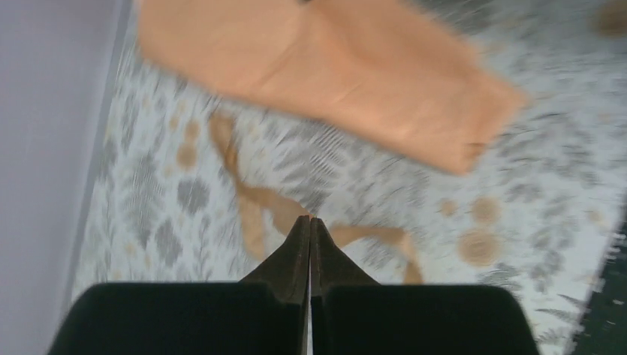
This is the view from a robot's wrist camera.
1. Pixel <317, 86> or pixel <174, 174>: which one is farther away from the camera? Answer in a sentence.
Pixel <174, 174> is the more distant one.
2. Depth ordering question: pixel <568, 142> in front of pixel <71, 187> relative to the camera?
Yes
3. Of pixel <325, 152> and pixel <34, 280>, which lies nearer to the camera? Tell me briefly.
Closer: pixel <325, 152>
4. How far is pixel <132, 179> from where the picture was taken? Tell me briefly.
Maybe 52.5 centimetres.
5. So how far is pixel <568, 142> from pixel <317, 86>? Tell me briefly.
Around 26.4 centimetres.
